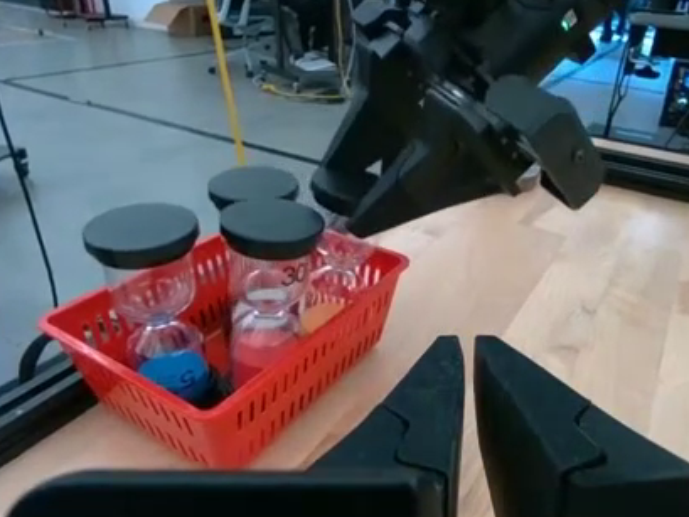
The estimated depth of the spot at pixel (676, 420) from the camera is 27.1 cm.
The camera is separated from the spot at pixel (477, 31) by 23.2 cm.
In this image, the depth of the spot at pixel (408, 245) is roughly 44.4 cm.
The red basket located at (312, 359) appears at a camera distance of 26.7 cm.
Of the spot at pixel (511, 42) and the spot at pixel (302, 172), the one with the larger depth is the spot at pixel (302, 172).
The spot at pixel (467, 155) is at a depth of 23.1 cm.
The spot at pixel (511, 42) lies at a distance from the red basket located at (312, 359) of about 17.2 cm.
